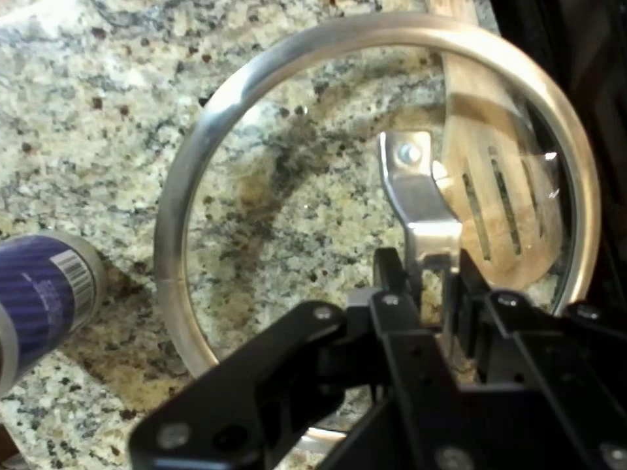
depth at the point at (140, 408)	22.0 centimetres
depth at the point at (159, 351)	21.8 centimetres
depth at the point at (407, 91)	21.6 centimetres
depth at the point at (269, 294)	21.9 centimetres
